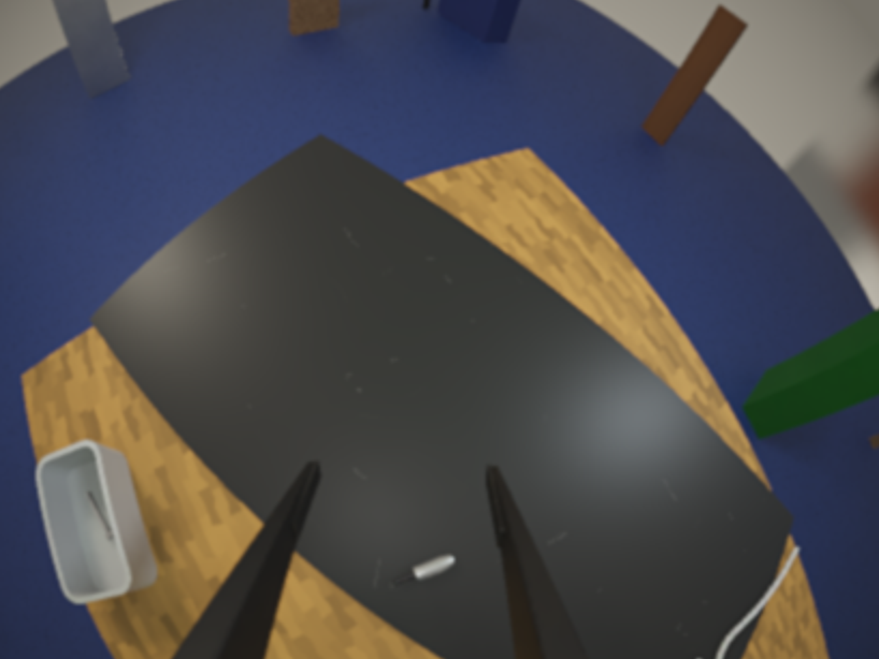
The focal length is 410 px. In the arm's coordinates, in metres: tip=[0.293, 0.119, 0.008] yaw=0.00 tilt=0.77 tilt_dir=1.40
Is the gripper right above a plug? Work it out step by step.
Plug: pixel (428, 569)
Spot straight below the gripper: (388, 485)
Error right in the image: about 0.025 m
Error up in the image: about -0.053 m
Image right, in the arm's axes = (cos(yaw), sin(yaw)) = (cos(0.00), sin(0.00)) = (1.000, 0.000)
Image up, in the arm's axes = (-sin(yaw), cos(yaw)) = (0.000, 1.000)
Move = error right * image right + error up * image up = 0.025 * (1.000, 0.000) + (-0.053) * (0.000, 1.000) = (0.025, -0.053) m
Target = tip + move = (0.293, 0.119) + (0.025, -0.053) = (0.318, 0.066) m
Distance to move = sqrt(0.025^2 + (-0.053)^2) = 0.059 m
Lined up (within 0.02 m)? 0.059 >= 0.02, so no
